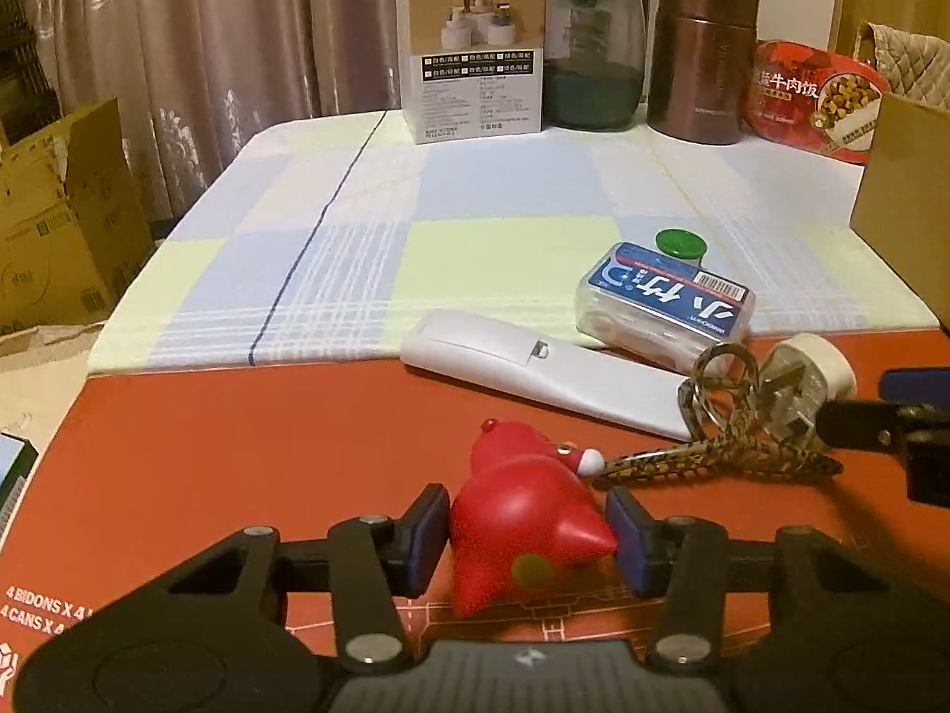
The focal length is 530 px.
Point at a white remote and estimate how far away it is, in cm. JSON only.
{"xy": [521, 362], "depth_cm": 24.0}
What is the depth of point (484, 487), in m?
0.137
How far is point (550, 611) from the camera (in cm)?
16.7
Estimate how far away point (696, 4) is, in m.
0.425
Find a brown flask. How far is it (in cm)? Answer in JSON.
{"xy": [706, 13], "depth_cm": 42.8}
